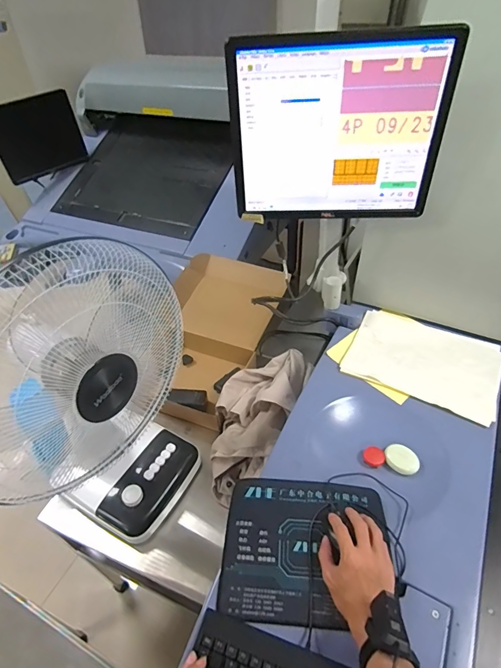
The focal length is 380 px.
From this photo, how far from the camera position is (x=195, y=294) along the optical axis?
1395mm

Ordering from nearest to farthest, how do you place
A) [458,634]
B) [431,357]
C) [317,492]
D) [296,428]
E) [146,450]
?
[458,634] → [317,492] → [296,428] → [431,357] → [146,450]

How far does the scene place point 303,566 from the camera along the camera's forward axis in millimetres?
576

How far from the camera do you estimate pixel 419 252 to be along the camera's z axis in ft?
2.92

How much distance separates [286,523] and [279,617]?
12.7 cm

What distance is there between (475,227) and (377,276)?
0.757 feet

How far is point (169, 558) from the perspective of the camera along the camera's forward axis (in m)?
0.85

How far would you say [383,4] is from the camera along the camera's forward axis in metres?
1.23

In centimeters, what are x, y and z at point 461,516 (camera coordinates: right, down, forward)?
(34.2, 29.7, 62.1)

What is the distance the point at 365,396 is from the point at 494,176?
1.672ft

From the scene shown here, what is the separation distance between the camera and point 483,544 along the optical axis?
589mm

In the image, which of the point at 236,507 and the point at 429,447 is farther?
the point at 429,447

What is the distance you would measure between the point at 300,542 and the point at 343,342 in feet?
1.49

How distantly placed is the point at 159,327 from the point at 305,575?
1.778 ft

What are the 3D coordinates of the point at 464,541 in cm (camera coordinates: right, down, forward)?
(33.3, 32.2, 59.6)

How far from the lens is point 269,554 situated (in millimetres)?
592

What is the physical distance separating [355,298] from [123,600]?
1282 millimetres

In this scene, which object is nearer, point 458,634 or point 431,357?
point 458,634

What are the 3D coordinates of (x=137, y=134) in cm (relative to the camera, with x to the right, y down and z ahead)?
(-54.6, -96.0, 184.2)

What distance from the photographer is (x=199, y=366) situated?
1250mm

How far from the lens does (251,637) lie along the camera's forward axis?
50.9 centimetres

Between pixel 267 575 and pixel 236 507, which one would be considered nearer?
pixel 267 575

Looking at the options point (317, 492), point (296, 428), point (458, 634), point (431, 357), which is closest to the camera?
point (458, 634)
